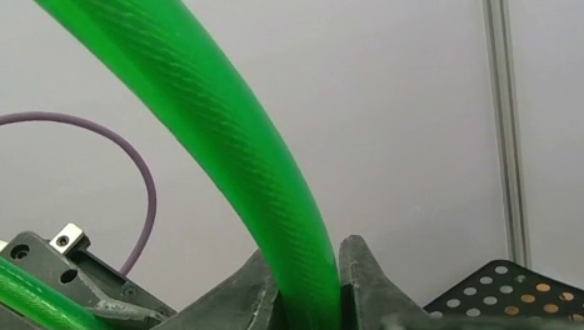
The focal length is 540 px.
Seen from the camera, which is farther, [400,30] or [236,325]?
[400,30]

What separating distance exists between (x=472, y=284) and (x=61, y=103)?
27.56 inches

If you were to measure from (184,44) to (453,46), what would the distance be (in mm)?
881

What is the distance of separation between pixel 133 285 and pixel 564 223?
854mm

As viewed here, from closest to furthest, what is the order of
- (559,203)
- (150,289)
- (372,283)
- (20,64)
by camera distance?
(372,283)
(20,64)
(150,289)
(559,203)

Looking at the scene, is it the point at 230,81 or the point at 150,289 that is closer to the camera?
the point at 230,81

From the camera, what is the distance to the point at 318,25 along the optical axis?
773 millimetres

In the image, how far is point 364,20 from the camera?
31.65 inches

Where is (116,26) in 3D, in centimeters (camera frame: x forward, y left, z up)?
(6.9, 2.1, 1.7)

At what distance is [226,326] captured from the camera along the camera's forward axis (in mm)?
81

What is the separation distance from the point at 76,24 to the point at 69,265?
199mm

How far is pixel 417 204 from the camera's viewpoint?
903 mm

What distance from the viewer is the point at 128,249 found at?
2.308ft

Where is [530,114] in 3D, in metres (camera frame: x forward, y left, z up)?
(0.911, -0.421, 0.090)

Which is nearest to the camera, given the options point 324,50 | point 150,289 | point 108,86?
point 108,86

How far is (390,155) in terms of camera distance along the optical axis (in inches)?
33.97

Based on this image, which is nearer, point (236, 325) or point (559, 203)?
point (236, 325)

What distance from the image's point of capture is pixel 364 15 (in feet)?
2.63

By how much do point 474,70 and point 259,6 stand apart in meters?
0.41

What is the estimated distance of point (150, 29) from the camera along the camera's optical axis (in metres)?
0.07

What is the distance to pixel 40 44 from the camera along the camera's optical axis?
0.63 metres

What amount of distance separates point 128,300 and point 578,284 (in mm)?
906

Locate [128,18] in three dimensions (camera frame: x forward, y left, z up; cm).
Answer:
(6.9, 2.0, 1.8)
